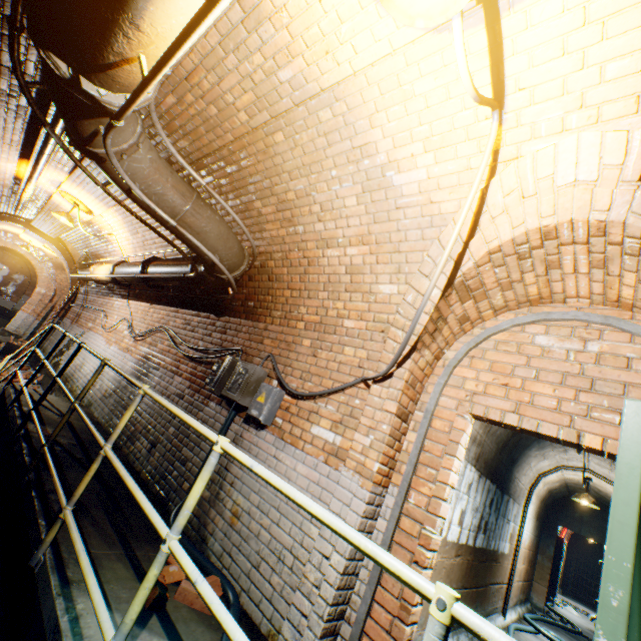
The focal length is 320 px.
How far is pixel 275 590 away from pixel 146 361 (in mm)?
4932

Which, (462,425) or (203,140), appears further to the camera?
(203,140)

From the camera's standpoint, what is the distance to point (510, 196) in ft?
6.96

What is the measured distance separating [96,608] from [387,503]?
6.21 feet

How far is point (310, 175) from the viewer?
321 centimetres

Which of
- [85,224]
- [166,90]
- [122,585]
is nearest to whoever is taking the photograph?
[122,585]

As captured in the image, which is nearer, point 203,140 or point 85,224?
point 203,140

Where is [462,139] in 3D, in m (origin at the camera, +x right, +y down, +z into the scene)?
(0.98, -1.25, 2.22)

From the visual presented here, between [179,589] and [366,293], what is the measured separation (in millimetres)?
2842

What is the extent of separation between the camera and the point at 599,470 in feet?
18.7

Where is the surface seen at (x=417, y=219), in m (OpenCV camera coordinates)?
(0.81, -0.84, 2.68)

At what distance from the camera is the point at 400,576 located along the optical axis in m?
0.98

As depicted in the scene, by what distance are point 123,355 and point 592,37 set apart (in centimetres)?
821

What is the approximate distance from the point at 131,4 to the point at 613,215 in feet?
8.18

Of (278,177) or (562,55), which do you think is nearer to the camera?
(562,55)

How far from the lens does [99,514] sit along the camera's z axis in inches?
119

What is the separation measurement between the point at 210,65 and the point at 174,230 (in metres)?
1.41

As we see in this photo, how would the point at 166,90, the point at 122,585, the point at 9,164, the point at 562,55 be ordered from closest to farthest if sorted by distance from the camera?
1. the point at 562,55
2. the point at 122,585
3. the point at 166,90
4. the point at 9,164

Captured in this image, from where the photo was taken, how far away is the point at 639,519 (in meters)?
1.13

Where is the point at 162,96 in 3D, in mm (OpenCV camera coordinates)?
(-1588, -2254, 3227)

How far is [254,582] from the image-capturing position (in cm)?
272

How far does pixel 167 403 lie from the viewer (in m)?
2.29

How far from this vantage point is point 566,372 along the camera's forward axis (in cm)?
232
